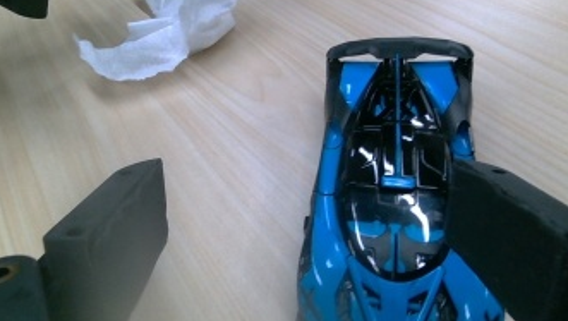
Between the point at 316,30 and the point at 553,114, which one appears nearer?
the point at 553,114

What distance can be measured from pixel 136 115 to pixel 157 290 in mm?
116

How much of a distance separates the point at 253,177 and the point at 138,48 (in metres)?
0.123

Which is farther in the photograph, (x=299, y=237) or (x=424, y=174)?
(x=299, y=237)

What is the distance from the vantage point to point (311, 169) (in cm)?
18.6

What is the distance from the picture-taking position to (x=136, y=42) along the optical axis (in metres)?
0.240

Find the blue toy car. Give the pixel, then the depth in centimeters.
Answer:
(390, 208), 13.8 centimeters

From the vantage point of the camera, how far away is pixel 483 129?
187 millimetres

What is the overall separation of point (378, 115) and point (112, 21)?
0.255 metres

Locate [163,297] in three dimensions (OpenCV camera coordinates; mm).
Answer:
(-51, 58, 156)

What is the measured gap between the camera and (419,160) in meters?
0.145

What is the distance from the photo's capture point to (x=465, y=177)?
0.088 meters

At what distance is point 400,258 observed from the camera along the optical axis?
12.9 cm

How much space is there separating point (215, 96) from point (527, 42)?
0.188 meters

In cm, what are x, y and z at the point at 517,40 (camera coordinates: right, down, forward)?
(13.8, -7.1, 22.3)

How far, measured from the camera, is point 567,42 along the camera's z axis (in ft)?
0.709

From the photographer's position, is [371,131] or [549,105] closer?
[371,131]

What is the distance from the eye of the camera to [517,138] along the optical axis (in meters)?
0.181
